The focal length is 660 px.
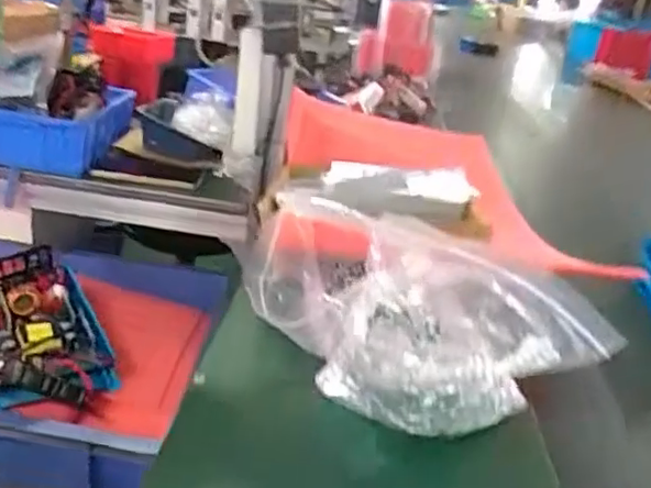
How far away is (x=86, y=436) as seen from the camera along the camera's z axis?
664 millimetres

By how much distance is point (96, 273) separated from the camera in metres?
1.023

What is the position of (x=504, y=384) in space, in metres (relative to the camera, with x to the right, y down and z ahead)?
(0.141, 0.112, 0.547)

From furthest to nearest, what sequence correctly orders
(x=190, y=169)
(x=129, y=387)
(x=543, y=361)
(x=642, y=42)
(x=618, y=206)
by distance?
1. (x=642, y=42)
2. (x=618, y=206)
3. (x=190, y=169)
4. (x=129, y=387)
5. (x=543, y=361)

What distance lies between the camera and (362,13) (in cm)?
267.3

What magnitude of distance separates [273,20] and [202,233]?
0.324 metres

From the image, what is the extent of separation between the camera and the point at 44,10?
2.331 meters

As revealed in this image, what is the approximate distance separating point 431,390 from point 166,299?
65.9 cm

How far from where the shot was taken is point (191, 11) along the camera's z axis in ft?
8.608

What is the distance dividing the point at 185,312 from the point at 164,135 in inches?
11.40

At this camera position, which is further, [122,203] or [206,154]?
[206,154]

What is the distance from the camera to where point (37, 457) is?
2.225 ft

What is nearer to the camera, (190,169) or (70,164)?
(70,164)

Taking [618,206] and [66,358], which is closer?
[66,358]

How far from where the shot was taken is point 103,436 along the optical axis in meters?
0.664

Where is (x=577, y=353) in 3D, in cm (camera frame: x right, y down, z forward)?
(17.5, 7.6, 48.3)

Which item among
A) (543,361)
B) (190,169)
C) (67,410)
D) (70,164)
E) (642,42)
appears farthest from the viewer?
(642,42)

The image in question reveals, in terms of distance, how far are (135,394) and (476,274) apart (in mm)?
482

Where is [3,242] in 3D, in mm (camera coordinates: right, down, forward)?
(-508, -2, 1007)

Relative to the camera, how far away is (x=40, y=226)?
3.202 feet

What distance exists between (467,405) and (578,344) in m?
0.088

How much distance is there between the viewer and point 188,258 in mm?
989

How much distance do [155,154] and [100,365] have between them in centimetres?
40.1
